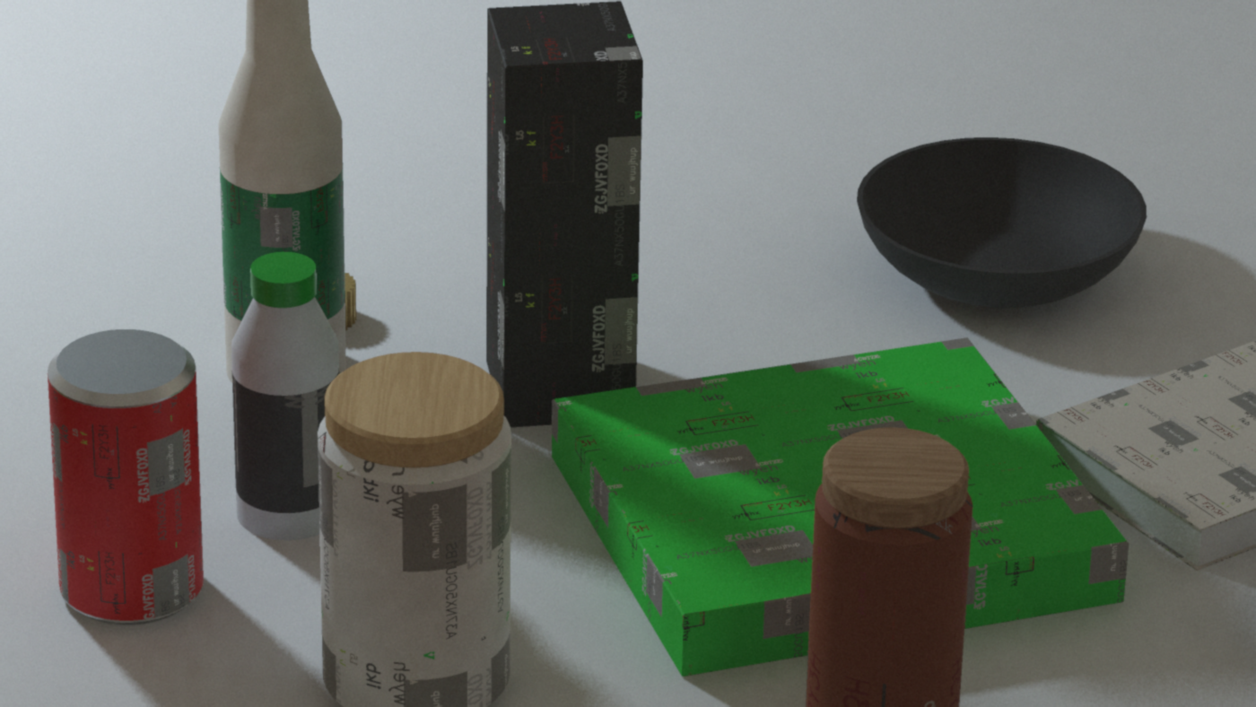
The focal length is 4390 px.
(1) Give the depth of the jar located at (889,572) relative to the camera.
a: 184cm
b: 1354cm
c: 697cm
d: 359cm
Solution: a
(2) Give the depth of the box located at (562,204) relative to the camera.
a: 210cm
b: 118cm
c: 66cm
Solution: a
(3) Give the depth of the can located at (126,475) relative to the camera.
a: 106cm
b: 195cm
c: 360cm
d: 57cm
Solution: b
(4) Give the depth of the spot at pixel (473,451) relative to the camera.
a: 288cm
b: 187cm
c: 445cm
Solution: b
